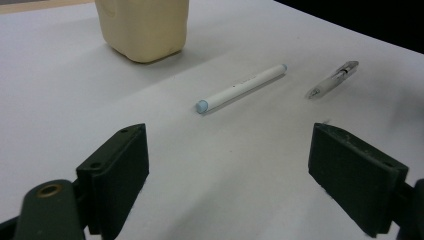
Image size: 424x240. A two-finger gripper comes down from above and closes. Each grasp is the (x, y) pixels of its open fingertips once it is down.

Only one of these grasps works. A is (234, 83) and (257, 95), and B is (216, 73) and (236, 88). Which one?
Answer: A

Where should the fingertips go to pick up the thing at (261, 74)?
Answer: [[236, 80], [258, 95]]

